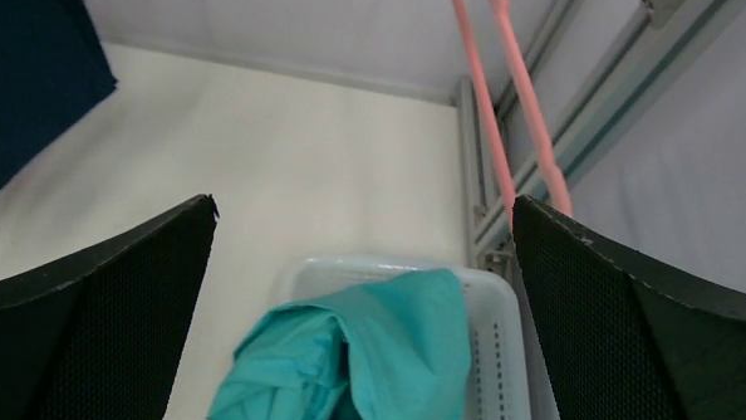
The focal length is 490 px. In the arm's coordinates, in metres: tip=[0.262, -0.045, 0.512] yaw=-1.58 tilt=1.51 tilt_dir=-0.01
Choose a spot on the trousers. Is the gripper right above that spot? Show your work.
Trousers: pixel (361, 361)
Spot straight below the gripper: (316, 394)
Error right in the image ≈ 0.030 m
Error up in the image ≈ 0.011 m
Image right, in the arm's axes = (cos(yaw), sin(yaw)) = (cos(-1.58), sin(-1.58)) = (-0.009, -1.000)
Image up, in the arm's axes = (-sin(yaw), cos(yaw)) = (1.000, -0.009)
Move = error right × image right + error up × image up = 0.030 × (-0.009, -1.000) + 0.011 × (1.000, -0.009) = (0.011, -0.030) m
New position = tip + move = (0.262, -0.045) + (0.011, -0.030) = (0.273, -0.075) m
Length of the move = √(0.011² + (-0.030)²) = 0.032 m
Lined up (within 0.02 m)? 0.032 ≥ 0.02, so no
